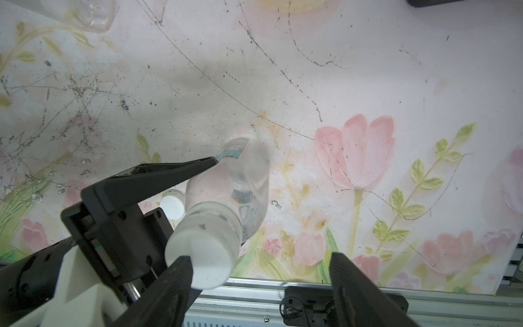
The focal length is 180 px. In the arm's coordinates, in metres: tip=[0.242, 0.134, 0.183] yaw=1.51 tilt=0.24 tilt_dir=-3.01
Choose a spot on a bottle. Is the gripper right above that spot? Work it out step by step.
Bottle: pixel (215, 224)
Going straight down, the gripper lands at: (265, 170)
Error right in the picture ≈ -0.025 m
Error up in the picture ≈ 0.016 m, ignoring height (the point only appears below the landing spot because of the viewpoint)
Picture right, in the arm's axes = (cos(yaw), sin(yaw)) = (cos(1.51), sin(1.51)) = (0.061, 0.998)
Picture up, in the arm's axes = (-sin(yaw), cos(yaw)) = (-0.998, 0.061)
Move = error right × picture right + error up × picture up = -0.025 × (0.061, 0.998) + 0.016 × (-0.998, 0.061) = (-0.017, -0.024) m
Goal = tip + move = (0.242, 0.134) + (-0.017, -0.024) = (0.225, 0.110) m
Length of the move = √((-0.017)² + (-0.024)²) = 0.029 m
Lined up (within 0.02 m)? 0.029 ≥ 0.02, so no
